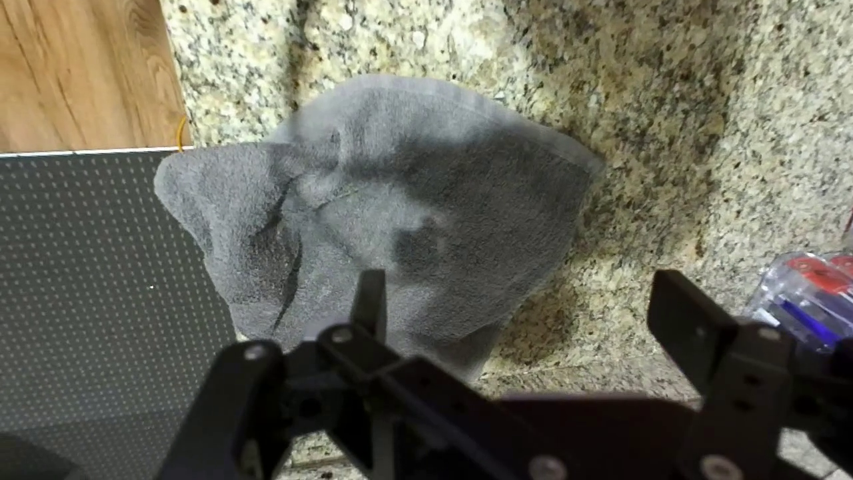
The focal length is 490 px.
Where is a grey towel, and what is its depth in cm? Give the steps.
Position in the image: (426, 199)
Edges: (154, 179), (569, 250)
Span in the image = √((569 - 154)² + (250 - 179)²) = 421 px
Actual span ≈ 35.7 cm
Distance = focal length · actual span / span in the image = 490 · 35.7 / 421 = 41.6 cm
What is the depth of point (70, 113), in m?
1.130
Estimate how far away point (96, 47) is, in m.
1.075
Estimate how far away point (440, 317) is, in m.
0.490
